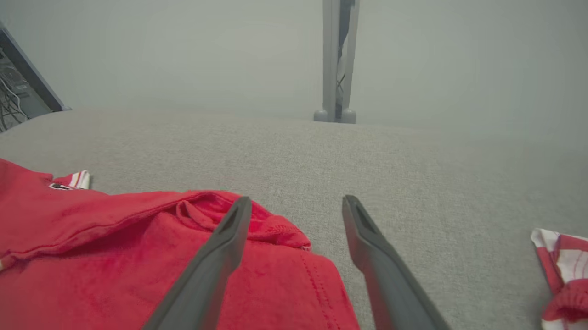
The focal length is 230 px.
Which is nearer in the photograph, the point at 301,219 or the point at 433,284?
the point at 433,284

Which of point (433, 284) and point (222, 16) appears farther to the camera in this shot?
point (222, 16)

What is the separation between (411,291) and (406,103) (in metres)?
0.618

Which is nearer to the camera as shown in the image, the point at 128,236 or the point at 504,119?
the point at 128,236

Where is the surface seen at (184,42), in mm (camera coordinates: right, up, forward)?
(-285, 370, 589)

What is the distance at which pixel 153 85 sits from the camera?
69.8 centimetres

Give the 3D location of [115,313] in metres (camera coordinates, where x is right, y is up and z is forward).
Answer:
(-0.111, -0.082, 0.138)

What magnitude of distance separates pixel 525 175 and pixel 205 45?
27.10 inches

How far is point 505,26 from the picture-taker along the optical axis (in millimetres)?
414

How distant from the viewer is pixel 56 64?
713 mm

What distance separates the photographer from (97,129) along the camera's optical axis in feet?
1.248

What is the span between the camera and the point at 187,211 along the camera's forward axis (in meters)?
0.153

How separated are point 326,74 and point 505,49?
0.373 meters

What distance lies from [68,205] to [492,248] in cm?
34.2

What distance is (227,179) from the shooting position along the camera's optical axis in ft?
0.831

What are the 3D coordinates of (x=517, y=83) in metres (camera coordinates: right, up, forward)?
(0.493, 0.219, 0.473)

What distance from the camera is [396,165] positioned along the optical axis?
0.260 metres

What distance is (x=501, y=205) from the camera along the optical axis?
21.0 cm

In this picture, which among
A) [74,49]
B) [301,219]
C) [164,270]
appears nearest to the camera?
[164,270]

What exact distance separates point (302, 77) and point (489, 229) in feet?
1.735

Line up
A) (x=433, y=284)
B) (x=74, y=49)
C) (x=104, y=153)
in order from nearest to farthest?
(x=433, y=284) → (x=104, y=153) → (x=74, y=49)

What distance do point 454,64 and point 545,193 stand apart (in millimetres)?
390

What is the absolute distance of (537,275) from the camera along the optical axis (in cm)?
16.1
